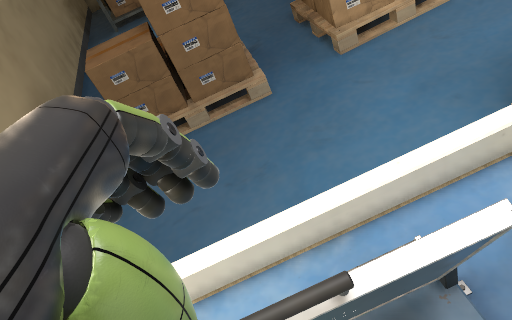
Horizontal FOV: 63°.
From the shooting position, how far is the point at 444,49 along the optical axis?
2.43 metres

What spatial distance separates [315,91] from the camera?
8.429 feet

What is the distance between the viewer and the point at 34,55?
3153 millimetres

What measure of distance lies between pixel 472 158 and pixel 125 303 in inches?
31.15

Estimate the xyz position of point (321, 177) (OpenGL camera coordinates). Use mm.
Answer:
(316, -84, -2032)

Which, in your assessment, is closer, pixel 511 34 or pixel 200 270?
pixel 200 270

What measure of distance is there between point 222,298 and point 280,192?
1.30 m

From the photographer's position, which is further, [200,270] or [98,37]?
[98,37]

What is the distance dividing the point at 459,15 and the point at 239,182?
1754 millimetres

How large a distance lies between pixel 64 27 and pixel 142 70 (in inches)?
89.56

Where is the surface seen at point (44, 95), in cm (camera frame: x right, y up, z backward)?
(-150.9, 46.0, -300.3)

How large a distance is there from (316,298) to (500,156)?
66.7cm

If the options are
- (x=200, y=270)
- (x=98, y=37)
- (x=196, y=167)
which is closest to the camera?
(x=196, y=167)

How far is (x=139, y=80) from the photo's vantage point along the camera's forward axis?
2.48 meters

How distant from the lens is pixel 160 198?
21.9cm

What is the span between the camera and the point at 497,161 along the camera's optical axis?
2.571 feet

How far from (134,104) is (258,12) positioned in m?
1.72

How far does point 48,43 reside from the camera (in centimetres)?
355.2

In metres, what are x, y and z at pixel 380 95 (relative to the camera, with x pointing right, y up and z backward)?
(0.689, 0.357, -2.329)

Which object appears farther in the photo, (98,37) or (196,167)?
(98,37)

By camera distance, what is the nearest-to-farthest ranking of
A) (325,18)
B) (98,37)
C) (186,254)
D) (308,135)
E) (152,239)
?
(186,254) → (152,239) → (308,135) → (325,18) → (98,37)

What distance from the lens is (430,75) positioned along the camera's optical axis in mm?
2307

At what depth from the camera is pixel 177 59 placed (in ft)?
8.10
